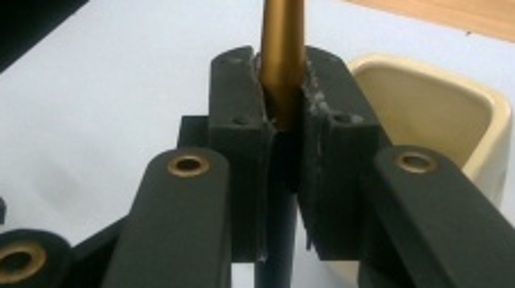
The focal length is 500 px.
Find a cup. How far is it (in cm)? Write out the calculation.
Pixel: (441, 114)
Edge pixels: (354, 59), (506, 154)
Span in the image = sqrt((506 - 354)^2 + (154 - 59)^2) = 179 px
Physical span ≈ 7.9 cm
Depth = focal length * physical span / span in the image = 500 * 7.9 / 179 = 22.1 cm
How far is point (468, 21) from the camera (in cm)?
41.5
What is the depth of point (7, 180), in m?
0.418
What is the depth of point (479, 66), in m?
0.357
